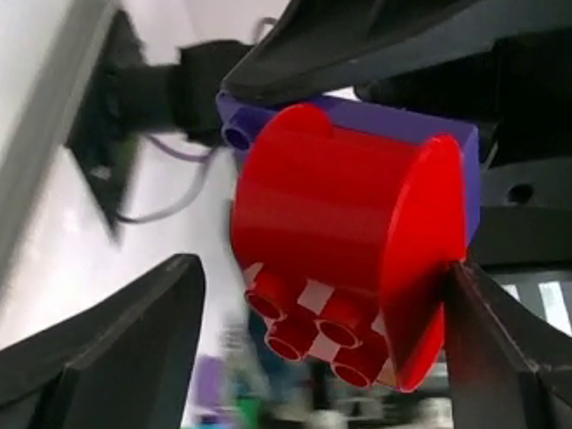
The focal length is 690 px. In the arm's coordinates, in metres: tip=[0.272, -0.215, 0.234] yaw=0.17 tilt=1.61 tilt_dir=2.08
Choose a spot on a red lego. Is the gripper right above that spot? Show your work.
Red lego: pixel (346, 230)
Where the gripper would land: left of the picture
Offset right in the picture ≈ -0.025 m (measured parallel to the ground, though from here the point appears right of the landing spot)
Offset up in the picture ≈ -0.020 m
Picture right, in the arm's axes = (cos(yaw), sin(yaw)) = (cos(0.17), sin(0.17)) = (0.986, 0.169)
Picture up, in the arm's axes = (-sin(yaw), cos(yaw)) = (-0.169, 0.986)
Move = offset right × picture right + offset up × picture up = -0.025 × (0.986, 0.169) + (-0.020) × (-0.169, 0.986) = (-0.021, -0.024) m
Goal = tip + move = (0.272, -0.215) + (-0.021, -0.024) = (0.251, -0.239) m
Distance to move = √((-0.021)² + (-0.024)²) = 0.032 m
Lined up (within 0.02 m)? 0.032 ≥ 0.02, so no
